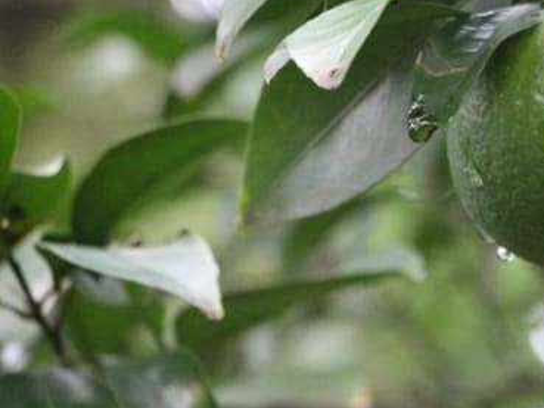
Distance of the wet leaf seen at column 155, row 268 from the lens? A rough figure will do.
66 cm
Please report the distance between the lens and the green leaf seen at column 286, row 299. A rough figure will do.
79 cm
